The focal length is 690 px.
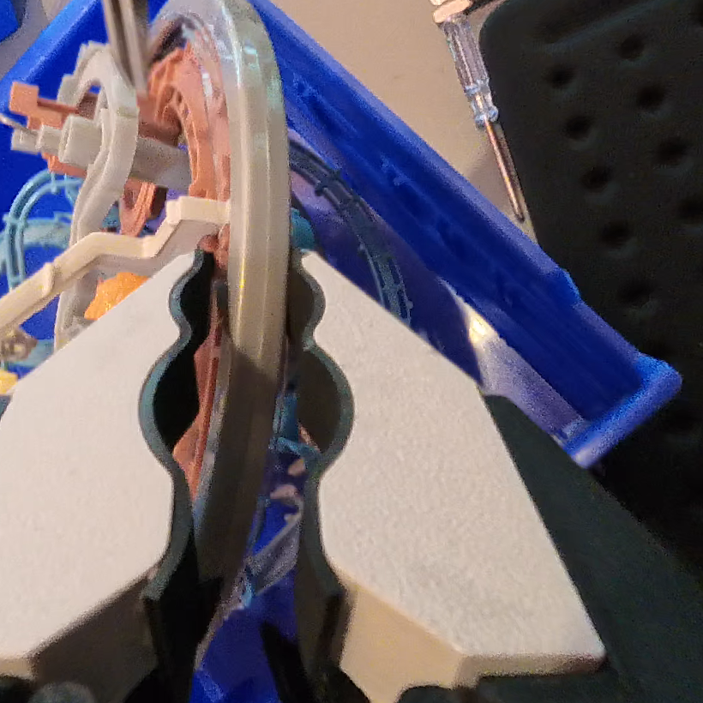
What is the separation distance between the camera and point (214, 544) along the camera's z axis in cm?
12.4

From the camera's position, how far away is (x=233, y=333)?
122 mm

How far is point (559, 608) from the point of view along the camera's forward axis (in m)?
0.072

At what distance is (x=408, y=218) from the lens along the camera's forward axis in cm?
25.4

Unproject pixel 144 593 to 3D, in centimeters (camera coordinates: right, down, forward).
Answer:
(-2.1, 2.4, 6.7)

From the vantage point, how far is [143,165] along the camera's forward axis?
15.7 centimetres

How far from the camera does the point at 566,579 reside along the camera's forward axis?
7.5 centimetres

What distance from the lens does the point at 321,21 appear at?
1.041 feet

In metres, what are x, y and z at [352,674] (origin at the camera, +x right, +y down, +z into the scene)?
(-0.001, 0.035, 0.077)

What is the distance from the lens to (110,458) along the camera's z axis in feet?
0.267

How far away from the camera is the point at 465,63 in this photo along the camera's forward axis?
0.288 meters
